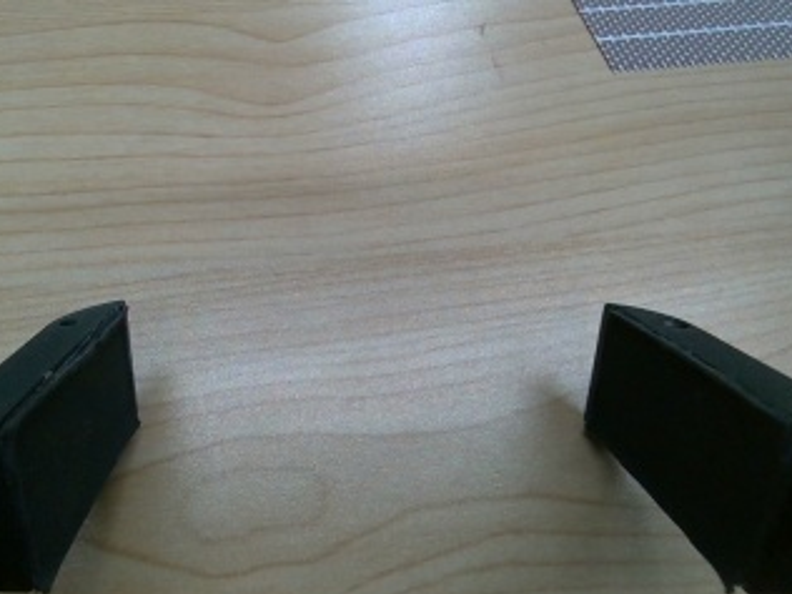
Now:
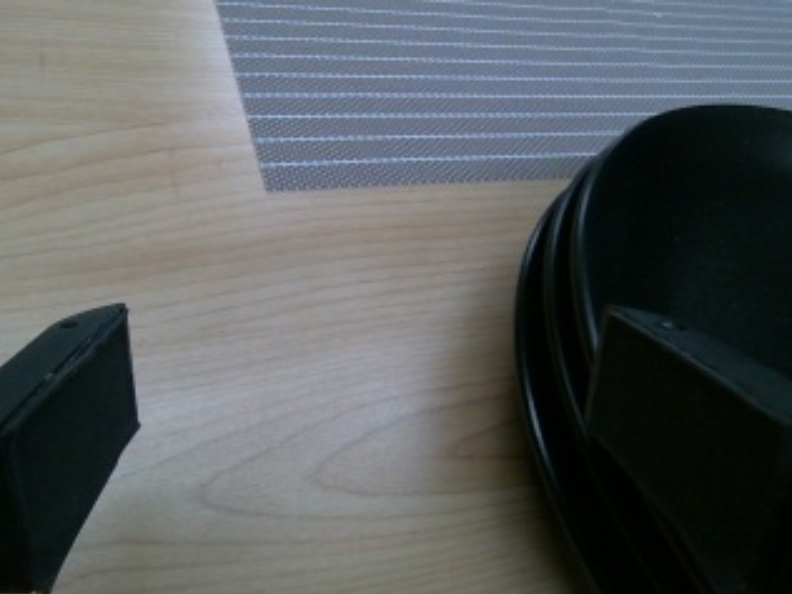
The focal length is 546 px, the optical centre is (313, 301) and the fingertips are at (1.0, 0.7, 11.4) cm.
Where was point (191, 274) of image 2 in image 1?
[542, 169]
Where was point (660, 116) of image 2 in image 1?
out of view
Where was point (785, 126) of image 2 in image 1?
out of view
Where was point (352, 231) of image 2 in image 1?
[737, 116]
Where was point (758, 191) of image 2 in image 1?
out of view
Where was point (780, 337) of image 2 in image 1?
out of view
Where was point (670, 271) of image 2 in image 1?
out of view
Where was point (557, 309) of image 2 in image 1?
out of view
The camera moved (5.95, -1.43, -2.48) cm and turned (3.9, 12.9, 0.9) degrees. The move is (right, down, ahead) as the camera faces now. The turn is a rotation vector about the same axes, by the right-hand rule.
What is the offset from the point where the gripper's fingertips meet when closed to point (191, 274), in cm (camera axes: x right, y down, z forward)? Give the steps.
Match in image 1: (542, 169)
Lens distortion: small
Corrected for the turn = (542, 169) rotated by (-3.9, -12.9, -0.9) degrees = (404, 213)
Parallax in x = 404 - 191 = 213 px
Pixels from centre = 404 - 313 = 91 px
Depth = (focal length * move right - pixels from centre * move ahead) / parallax = (546 * 5.95 - 91 * (-2.48)) / 213 = (3248.7 - (-225.68)) / 213 = 3474.38 / 213 = 16.3 cm
Right of the camera = (x - centre x) * depth / focal length = (191 - 313) * 16.3 / 546 = -3.6 cm
Down from the camera = (y - centre y) * depth / focal length = (274 - 301) * 16.3 / 546 = -0.8 cm
Offset = (right, down, depth) - fingertips = (-3.6, -0.8, 16.3) - (1.0, 0.7, 11.4) = (-4.6, -1.5, 4.9) cm
Between the fingers? no
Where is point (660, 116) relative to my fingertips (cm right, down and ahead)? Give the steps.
Match in image 1: out of view, so can't triangulate
Depth: about 17.1 cm
Right of the camera: about 11.0 cm
Down from the camera: about -5.9 cm
Offset = (right, down, depth) - fingertips = (11.0, -5.9, 17.1) - (1.0, 0.7, 11.4) = (10.0, -6.6, 5.7) cm
Between the fingers? no
